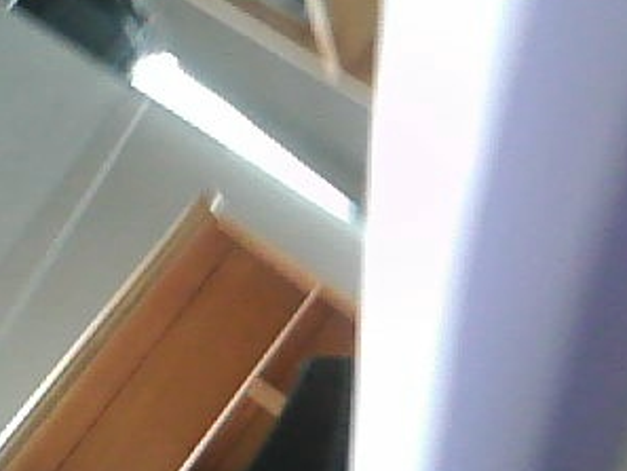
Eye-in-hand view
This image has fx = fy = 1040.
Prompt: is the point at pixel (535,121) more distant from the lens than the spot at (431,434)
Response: No

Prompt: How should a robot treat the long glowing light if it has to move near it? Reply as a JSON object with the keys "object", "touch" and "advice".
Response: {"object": "long glowing light", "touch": false, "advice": "Keep clear of it and move slowly nearby, as it may be fragile, hot or electrically live."}

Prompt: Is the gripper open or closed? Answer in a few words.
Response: Can't tell from this view

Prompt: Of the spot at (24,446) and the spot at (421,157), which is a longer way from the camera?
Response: The spot at (24,446)

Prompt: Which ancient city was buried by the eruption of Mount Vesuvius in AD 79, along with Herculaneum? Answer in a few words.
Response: Pompeii

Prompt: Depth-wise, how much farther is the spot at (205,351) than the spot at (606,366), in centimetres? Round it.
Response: 215 centimeters

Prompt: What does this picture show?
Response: It is a blurry, tilted indoor view looking up at a bright tube-shaped light, a grey ceiling or wall and orange-brown wooden shelving, with a white and purplish surface very close on the right.

